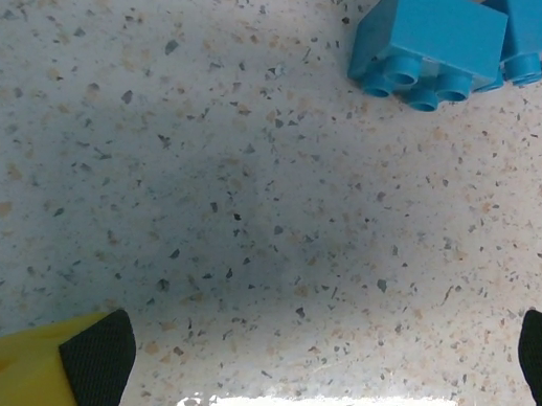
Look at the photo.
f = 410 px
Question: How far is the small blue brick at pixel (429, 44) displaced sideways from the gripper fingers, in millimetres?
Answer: Close to 25 mm right.

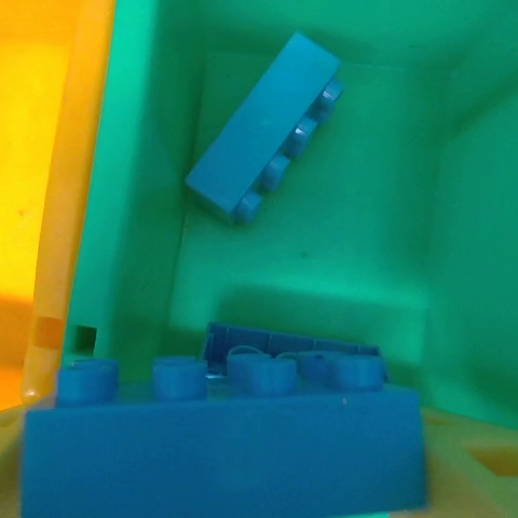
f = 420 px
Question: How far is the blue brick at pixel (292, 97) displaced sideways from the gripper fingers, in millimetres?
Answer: Close to 26 mm right.

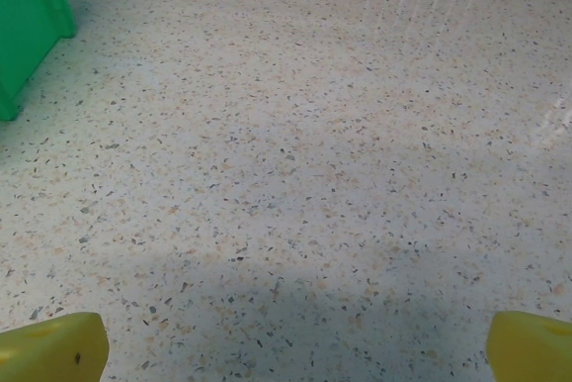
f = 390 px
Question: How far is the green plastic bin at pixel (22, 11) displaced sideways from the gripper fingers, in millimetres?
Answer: Close to 166 mm left.

